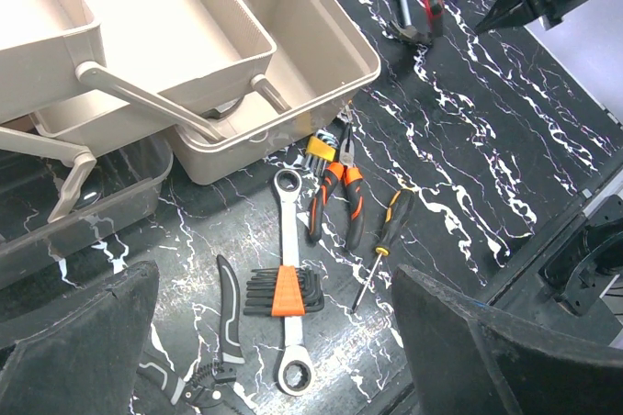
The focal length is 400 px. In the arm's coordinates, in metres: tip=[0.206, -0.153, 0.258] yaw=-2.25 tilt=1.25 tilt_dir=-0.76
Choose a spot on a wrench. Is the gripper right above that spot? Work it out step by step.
Wrench: pixel (290, 229)
Going straight down, the gripper lands at: (211, 333)
Error right in the image ≈ 0.076 m
Error up in the image ≈ 0.108 m
Image right, in the arm's axes = (cos(yaw), sin(yaw)) = (cos(-2.25), sin(-2.25)) = (-0.628, -0.778)
Image up, in the arm's axes = (-sin(yaw), cos(yaw)) = (0.778, -0.628)
Move = error right * image right + error up * image up = 0.076 * (-0.628, -0.778) + 0.108 * (0.778, -0.628) = (0.036, -0.127) m
Target = tip + move = (0.206, -0.153) + (0.036, -0.127) = (0.242, -0.280) m
Length of the move = sqrt(0.036^2 + (-0.127)^2) = 0.132 m
Lined up (within 0.02 m)? 0.132 >= 0.02, so no
